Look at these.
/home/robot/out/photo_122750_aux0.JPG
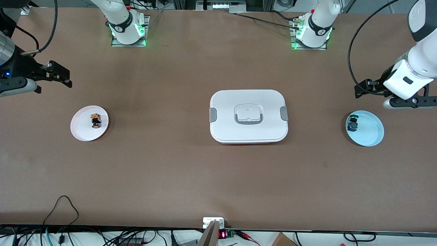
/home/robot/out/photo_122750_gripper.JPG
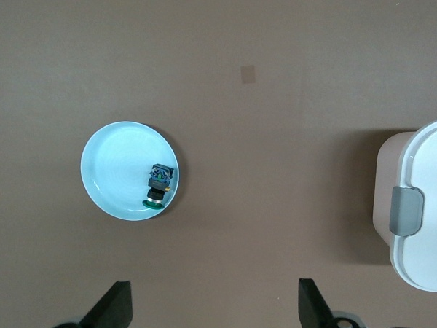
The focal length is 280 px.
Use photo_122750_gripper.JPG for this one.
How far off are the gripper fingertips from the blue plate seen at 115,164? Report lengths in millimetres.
About 432 millimetres.
